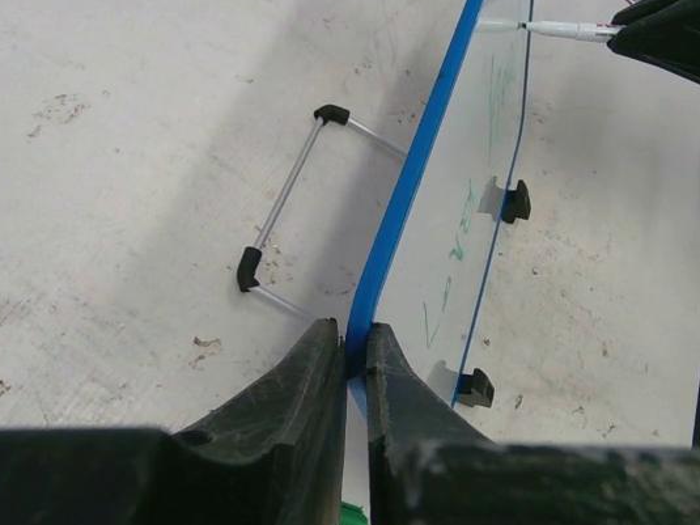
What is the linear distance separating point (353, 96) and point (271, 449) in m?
0.38

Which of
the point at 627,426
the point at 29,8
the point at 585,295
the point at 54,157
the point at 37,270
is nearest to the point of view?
the point at 37,270

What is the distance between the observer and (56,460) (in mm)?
34

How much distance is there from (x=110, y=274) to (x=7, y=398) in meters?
0.08

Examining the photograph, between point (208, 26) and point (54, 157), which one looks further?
point (208, 26)

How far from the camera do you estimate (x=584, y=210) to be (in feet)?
1.54

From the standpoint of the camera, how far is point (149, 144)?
343 mm

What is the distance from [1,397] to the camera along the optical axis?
0.880 ft

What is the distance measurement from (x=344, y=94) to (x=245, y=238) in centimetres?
14.3

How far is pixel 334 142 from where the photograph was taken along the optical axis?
1.302 ft

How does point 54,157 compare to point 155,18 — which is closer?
point 54,157

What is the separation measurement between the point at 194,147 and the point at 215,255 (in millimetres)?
72

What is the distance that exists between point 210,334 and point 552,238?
277 mm

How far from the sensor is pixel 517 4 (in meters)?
0.27

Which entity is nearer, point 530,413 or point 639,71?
point 530,413

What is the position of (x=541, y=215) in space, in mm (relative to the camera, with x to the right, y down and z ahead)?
(154, -38, 449)

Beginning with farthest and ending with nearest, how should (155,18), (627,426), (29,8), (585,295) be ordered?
(585,295) > (627,426) > (155,18) > (29,8)

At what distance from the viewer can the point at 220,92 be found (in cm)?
37.6

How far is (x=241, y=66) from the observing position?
390 mm

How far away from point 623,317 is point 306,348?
1.300ft

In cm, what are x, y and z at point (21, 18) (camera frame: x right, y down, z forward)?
(-19.4, -14.4, 34.2)

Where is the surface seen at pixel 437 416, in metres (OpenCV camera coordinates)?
(0.013, 0.023, 0.084)

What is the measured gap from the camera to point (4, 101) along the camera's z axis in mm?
320
